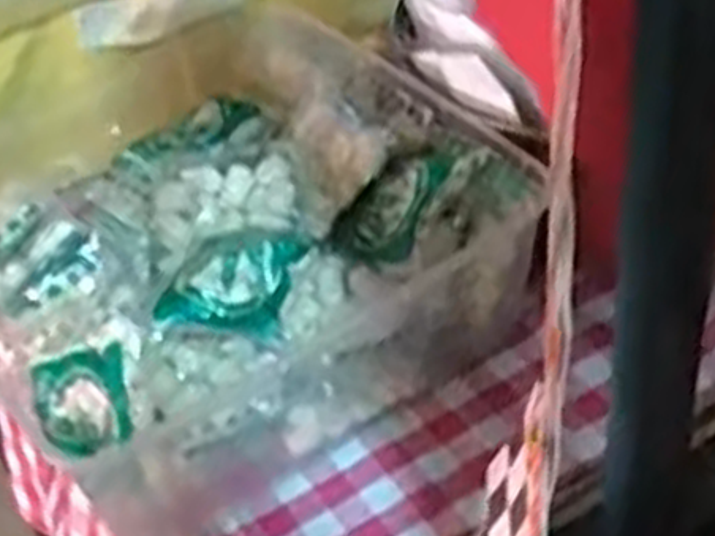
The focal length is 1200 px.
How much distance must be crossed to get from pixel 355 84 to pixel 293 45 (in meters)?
0.054

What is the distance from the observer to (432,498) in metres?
0.407

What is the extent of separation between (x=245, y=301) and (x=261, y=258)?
0.016m

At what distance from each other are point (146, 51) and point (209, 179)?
0.102 m

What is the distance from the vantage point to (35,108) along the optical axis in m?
0.535

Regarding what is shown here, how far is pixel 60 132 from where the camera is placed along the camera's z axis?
544mm

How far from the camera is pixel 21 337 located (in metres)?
0.411

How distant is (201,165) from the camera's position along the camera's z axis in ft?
1.541

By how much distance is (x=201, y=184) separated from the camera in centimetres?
46.4

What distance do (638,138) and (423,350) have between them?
0.224 meters

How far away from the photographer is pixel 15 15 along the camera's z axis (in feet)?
1.671

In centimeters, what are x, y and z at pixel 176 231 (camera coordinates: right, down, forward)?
(-7.0, -1.4, 46.9)

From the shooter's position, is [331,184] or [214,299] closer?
[214,299]

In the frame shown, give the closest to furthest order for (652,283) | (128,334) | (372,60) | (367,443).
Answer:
(652,283) < (128,334) < (367,443) < (372,60)

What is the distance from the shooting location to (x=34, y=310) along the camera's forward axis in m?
0.411

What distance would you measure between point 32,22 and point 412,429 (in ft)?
0.789

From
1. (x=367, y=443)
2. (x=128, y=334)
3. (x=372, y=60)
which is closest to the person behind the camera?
(x=128, y=334)

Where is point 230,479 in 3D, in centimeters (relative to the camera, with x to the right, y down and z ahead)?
(-4.6, 7.6, 43.1)

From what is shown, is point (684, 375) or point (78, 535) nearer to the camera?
point (684, 375)

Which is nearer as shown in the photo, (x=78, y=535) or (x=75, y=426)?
(x=75, y=426)

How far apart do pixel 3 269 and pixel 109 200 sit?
9.5 cm

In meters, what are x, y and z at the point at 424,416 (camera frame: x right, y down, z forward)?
(0.025, 0.054, 0.436)

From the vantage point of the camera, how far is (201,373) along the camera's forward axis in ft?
1.295
